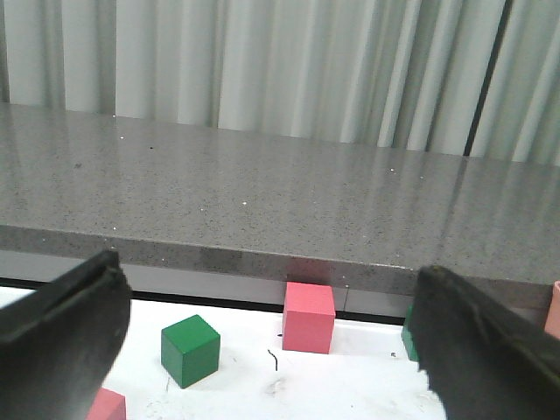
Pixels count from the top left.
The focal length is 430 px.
Question: Tell me how far into the scene the point at column 82, row 164 sits, measured from the camera. (in centimetres)
Answer: 79.2 cm

Question: Looking at this photo, what's the depth of the point at column 192, row 54 (centimetres)?
Answer: 109.0 cm

Question: Tell me how far into the scene the point at column 127, row 184 sits, measured from the camera. (in centimetres)
Answer: 72.9 cm

Question: depth from camera for the point at column 12, row 79
(in centimetres)
Answer: 111.9 cm

Question: Say whether the point at column 47, row 396 sits closer to the lens than the point at column 306, row 293 does. Reply YES or NO.
Answer: YES

Question: What's the straight distance from the point at column 500, row 128 over to the point at column 192, row 54 (centimetres)?
Answer: 83.1 cm

Question: Tell me how far into the scene the point at column 500, row 128 sits, measured from the camera. (in centimetres)
Answer: 115.8 cm

